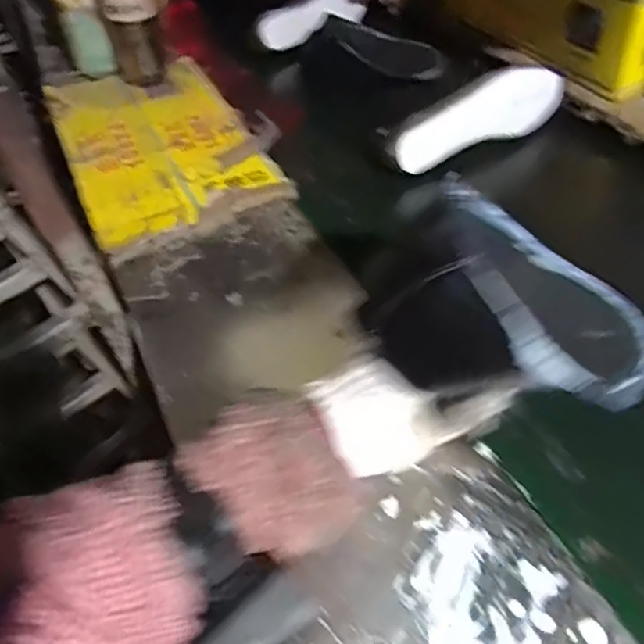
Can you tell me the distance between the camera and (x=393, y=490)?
0.42 metres

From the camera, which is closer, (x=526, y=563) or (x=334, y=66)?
(x=526, y=563)

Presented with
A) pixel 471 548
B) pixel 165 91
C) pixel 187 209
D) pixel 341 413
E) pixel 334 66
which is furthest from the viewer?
pixel 334 66

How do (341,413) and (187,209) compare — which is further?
(187,209)

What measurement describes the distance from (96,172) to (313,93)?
43.4cm

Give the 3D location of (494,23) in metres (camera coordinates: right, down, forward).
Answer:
(0.344, -0.594, 1.120)

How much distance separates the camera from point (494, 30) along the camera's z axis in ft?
3.70

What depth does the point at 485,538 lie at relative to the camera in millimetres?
397

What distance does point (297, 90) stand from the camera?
985mm

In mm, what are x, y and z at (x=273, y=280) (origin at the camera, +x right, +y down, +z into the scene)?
(-51, -44, 589)

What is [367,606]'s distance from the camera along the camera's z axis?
368mm

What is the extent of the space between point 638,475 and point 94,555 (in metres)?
0.56

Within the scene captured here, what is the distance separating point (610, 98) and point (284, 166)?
0.53 m

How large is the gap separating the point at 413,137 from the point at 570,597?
0.53m

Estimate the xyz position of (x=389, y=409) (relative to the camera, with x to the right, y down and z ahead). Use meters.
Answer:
(0.043, 0.056, 0.360)

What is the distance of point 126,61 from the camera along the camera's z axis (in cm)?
89.7

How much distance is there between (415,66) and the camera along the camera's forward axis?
95.6 centimetres

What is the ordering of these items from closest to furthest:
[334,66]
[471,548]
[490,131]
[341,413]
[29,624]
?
1. [29,624]
2. [341,413]
3. [471,548]
4. [490,131]
5. [334,66]

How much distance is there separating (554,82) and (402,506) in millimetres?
641

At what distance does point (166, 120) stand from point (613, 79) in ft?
2.03

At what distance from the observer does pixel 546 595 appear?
1.203 feet

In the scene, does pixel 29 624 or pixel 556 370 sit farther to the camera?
pixel 556 370

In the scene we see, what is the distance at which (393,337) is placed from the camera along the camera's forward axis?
1.136 ft
